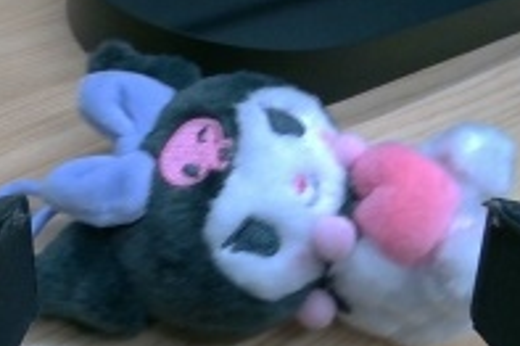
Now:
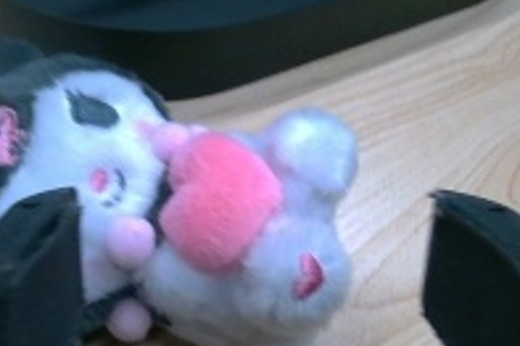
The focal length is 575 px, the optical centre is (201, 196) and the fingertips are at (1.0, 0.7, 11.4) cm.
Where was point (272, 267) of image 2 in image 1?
[464, 259]
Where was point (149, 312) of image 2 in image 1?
[335, 301]
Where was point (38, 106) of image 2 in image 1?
[240, 118]
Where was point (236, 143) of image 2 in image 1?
[418, 152]
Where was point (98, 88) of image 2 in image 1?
[287, 102]
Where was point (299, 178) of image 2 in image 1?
[471, 182]
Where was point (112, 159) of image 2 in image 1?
[308, 165]
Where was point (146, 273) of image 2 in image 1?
[347, 265]
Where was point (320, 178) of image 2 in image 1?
[490, 182]
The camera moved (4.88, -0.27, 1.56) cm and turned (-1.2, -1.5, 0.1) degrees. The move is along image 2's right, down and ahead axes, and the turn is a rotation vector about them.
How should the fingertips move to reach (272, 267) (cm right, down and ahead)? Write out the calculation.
Same point in image 1: (464, 259)
Lens distortion: small
Corrected for the turn = (464, 259) rotated by (1.2, 1.5, -0.1) degrees = (482, 247)
Parallax in x = 482 - 272 = 210 px
Pixels from centre = 482 - 201 = 281 px
Depth = (focal length * move right - pixels from centre * move ahead) / parallax = (575 * 4.88 - 281 * 1.56) / 210 = (2806 - 438.36) / 210 = 2367.64 / 210 = 11.3 cm
Right of the camera = (x - centre x) * depth / focal length = (272 - 201) * 11.3 / 575 = 1.4 cm
Down from the camera = (y - centre y) * depth / focal length = (267 - 196) * 11.3 / 575 = 1.4 cm
From the fingertips = (right, down, depth) - fingertips = (1.4, 1.4, 11.3) - (1.0, 0.7, 11.4) = (0.4, 0.7, -0.1) cm
Would closing now pinch that exact spot? yes
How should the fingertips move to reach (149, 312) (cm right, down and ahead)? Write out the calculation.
Same point in image 1: (335, 301)
Lens distortion: small
Corrected for the turn = (335, 301) rotated by (1.2, 1.5, -0.1) degrees = (351, 289)
Parallax in x = 351 - 149 = 202 px
Pixels from centre = 351 - 201 = 150 px
Depth = (focal length * move right - pixels from centre * move ahead) / parallax = (575 * 4.88 - 150 * 1.56) / 202 = (2806 - 234) / 202 = 2572 / 202 = 12.7 cm
Right of the camera = (x - centre x) * depth / focal length = (149 - 201) * 12.7 / 575 = -1.1 cm
Down from the camera = (y - centre y) * depth / focal length = (312 - 196) * 12.7 / 575 = 2.6 cm
From the fingertips = (right, down, depth) - fingertips = (-1.1, 2.6, 12.7) - (1.0, 0.7, 11.4) = (-2.1, 1.9, 1.3) cm
Would closing now pinch that exact spot? no
